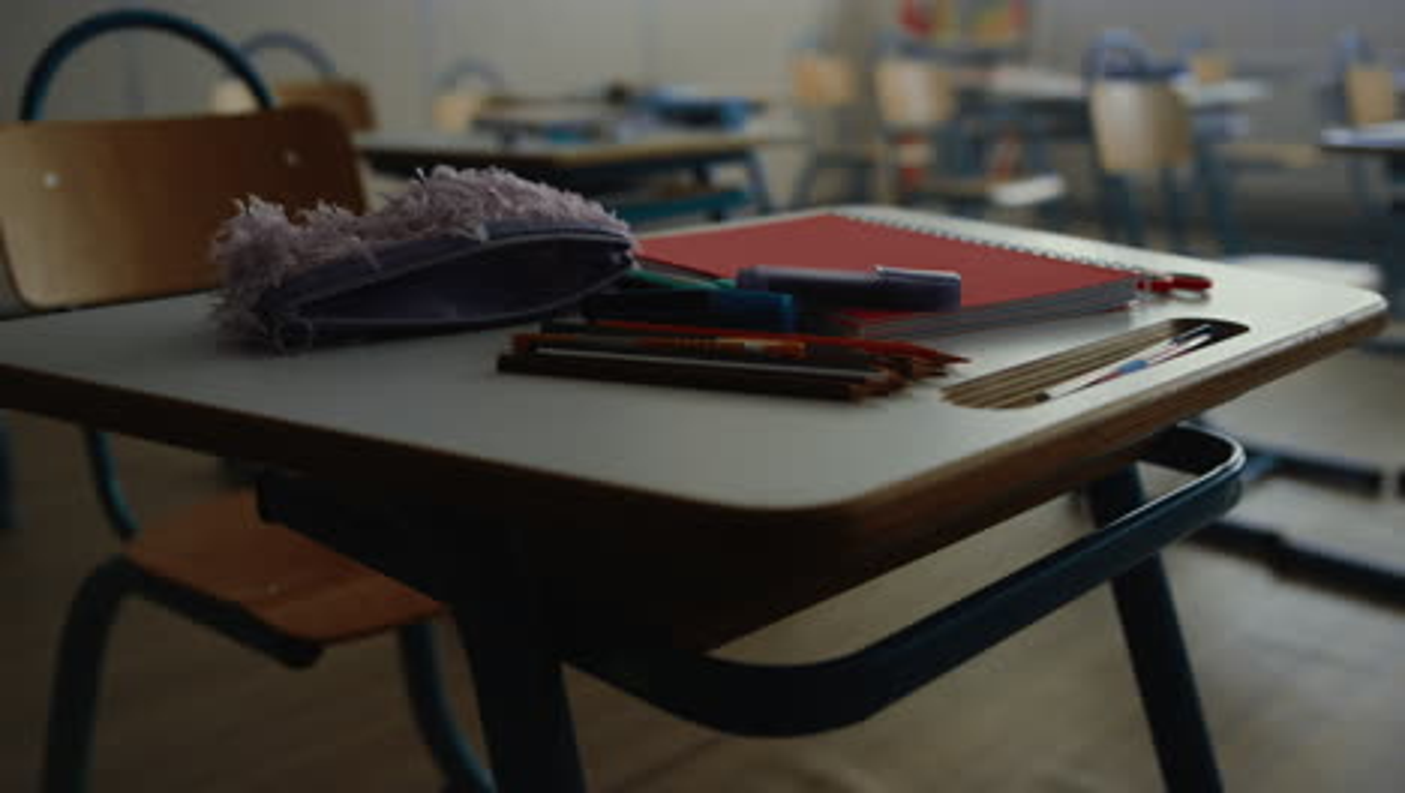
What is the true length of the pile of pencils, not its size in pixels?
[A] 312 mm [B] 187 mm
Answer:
B
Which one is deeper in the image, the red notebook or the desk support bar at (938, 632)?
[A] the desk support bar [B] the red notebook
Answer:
B
